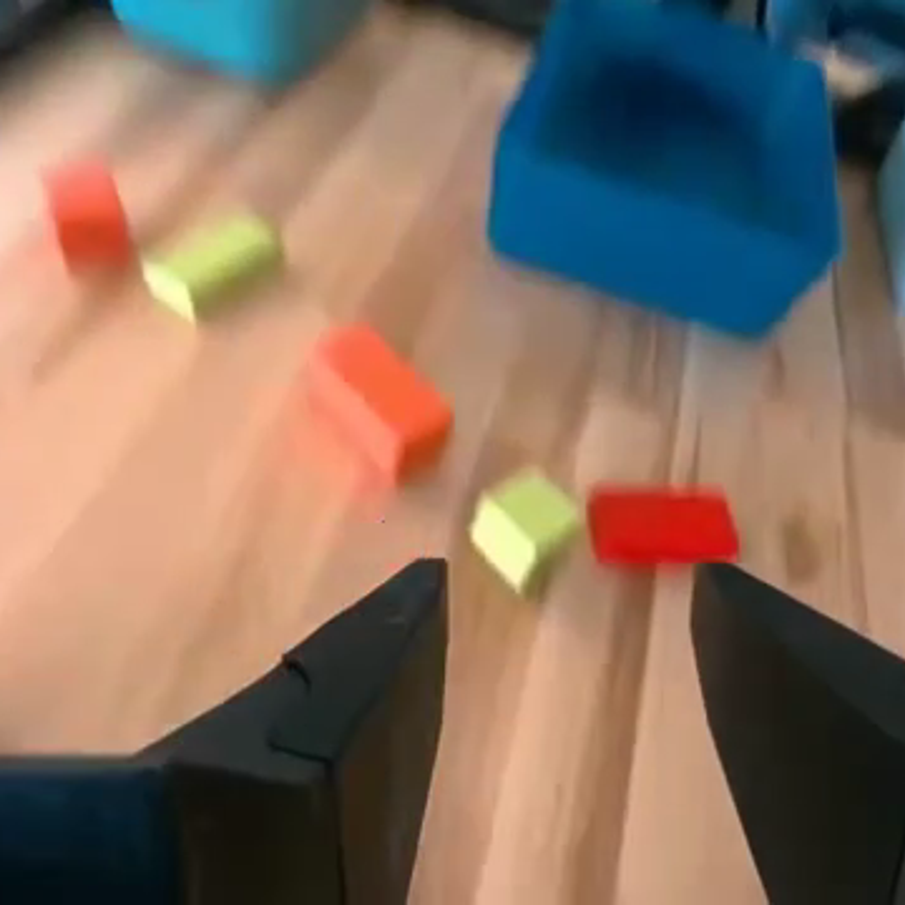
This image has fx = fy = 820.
If the red block at x=659, y=524 rolls and bumps the orange block at x=378, y=400, does the orange block at x=378, y=400 get pushed left or right as the camera sees it?

Left.

Approaching the orange block at x=378, y=400 to sweep it over to the red block at x=659, y=524: come at it from the right or left, in camera terms?

Left.

